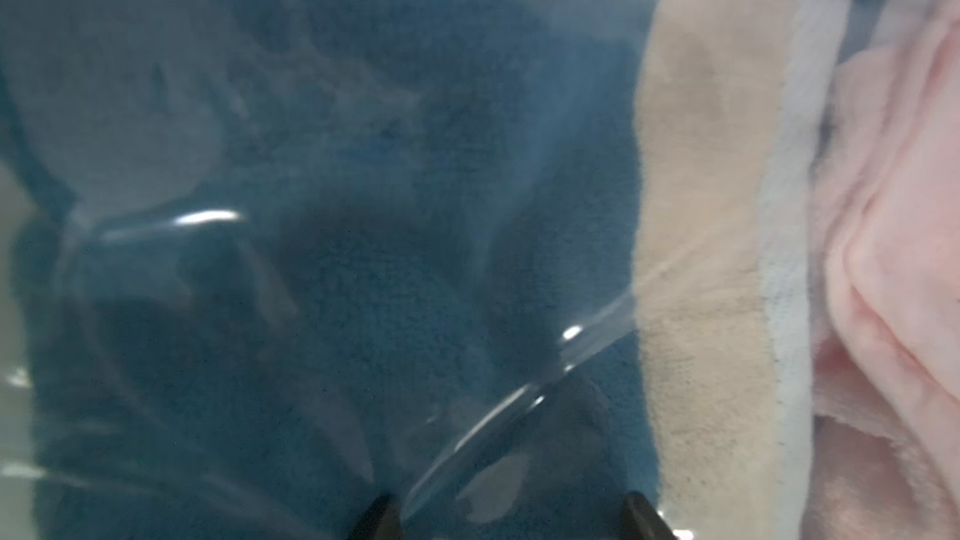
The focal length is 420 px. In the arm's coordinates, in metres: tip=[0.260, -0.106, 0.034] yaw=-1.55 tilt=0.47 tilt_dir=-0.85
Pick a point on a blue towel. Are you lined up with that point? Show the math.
Blue towel: pixel (405, 131)
Where the gripper would land: (485, 505)
Error right in the image ≈ -0.015 m
Error up in the image ≈ 0.075 m
Image right, in the arm's axes = (cos(yaw), sin(yaw)) = (cos(-1.55), sin(-1.55)) = (0.021, -1.000)
Image up, in the arm's axes = (-sin(yaw), cos(yaw)) = (1.000, 0.021)
Move = error right × image right + error up × image up = -0.015 × (0.021, -1.000) + 0.075 × (1.000, 0.021) = (0.075, 0.017) m
Goal = tip + move = (0.260, -0.106) + (0.075, 0.017) = (0.335, -0.089) m
Length of the move = √(0.075² + 0.017²) = 0.077 m
Lined up (within 0.02 m)? 0.077 ≥ 0.02, so no
